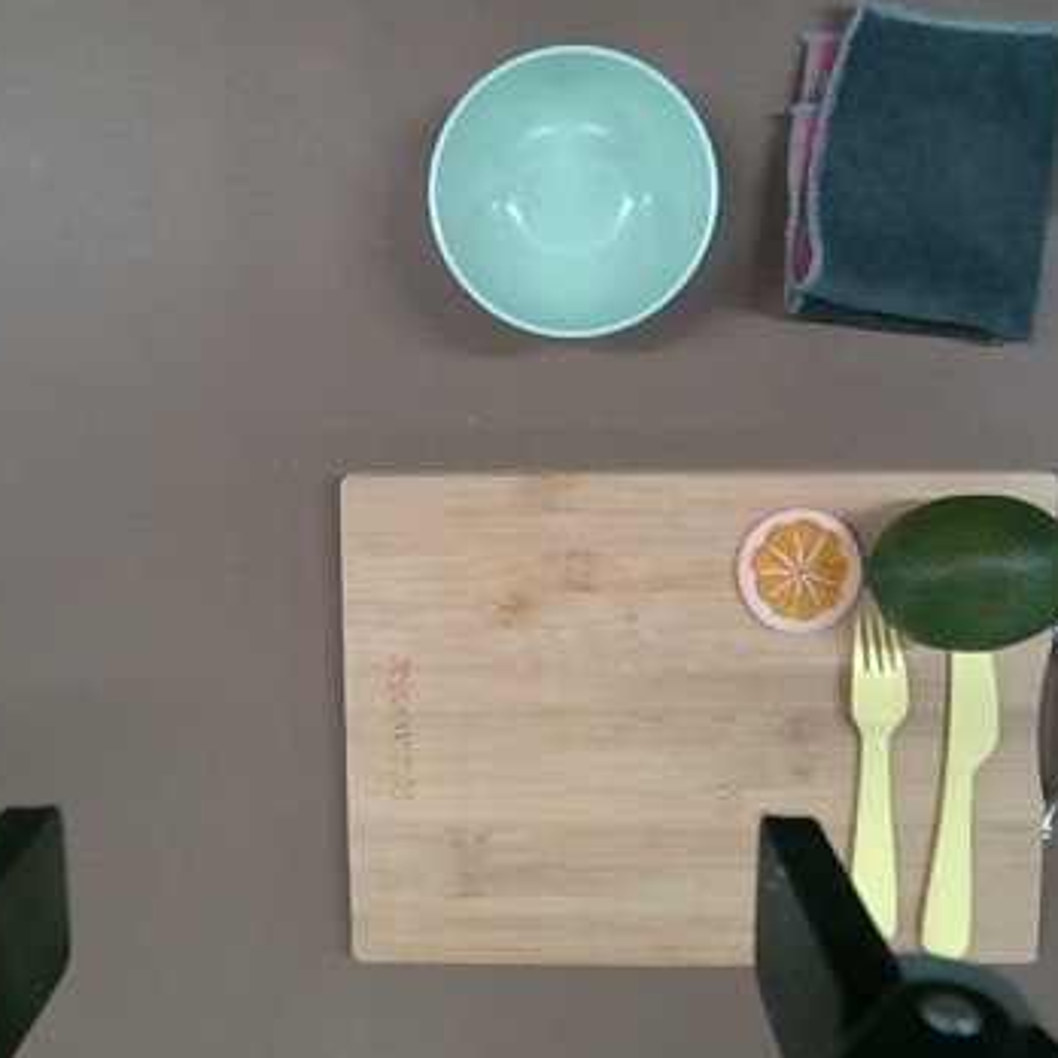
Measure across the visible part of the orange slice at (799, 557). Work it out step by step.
Actual span ~ 5.6 cm
Opposite edges: (799, 509), (799, 630)
Span in the image = 630 - 509 = 121 px
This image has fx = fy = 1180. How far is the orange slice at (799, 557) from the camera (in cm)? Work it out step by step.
Depth = focal length * actual span / span in the image = 1180 * 5.6 / 121 = 54.6 cm
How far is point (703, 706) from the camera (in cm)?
54.7
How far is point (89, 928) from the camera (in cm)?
58.2
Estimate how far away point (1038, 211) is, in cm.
51.9
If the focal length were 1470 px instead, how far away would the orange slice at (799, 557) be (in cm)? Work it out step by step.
Depth = focal length * actual span / span in the image = 1470 * 5.6 / 121 = 68.0 cm
